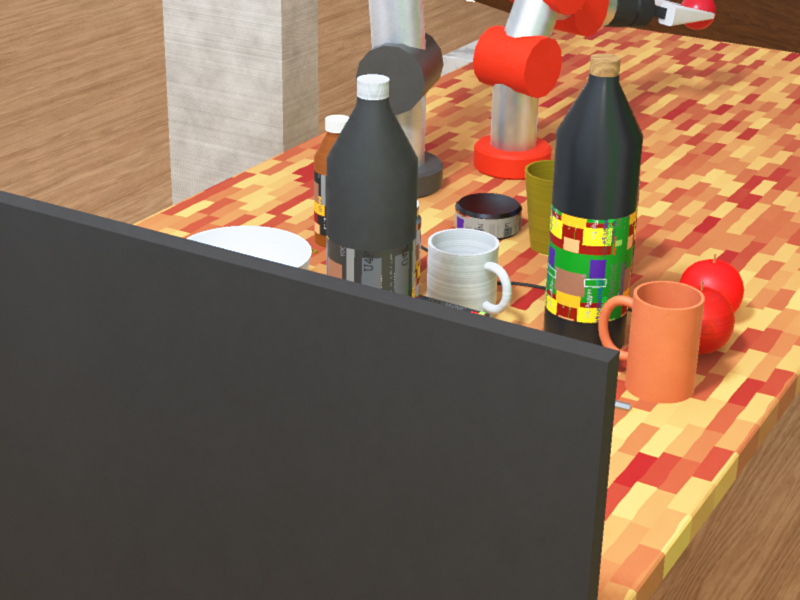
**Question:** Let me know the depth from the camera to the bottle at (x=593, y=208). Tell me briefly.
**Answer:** Depth: 1.48 m.

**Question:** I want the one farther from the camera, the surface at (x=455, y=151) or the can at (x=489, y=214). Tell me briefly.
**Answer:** The surface at (x=455, y=151) is deeper.

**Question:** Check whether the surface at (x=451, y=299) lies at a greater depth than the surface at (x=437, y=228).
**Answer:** no

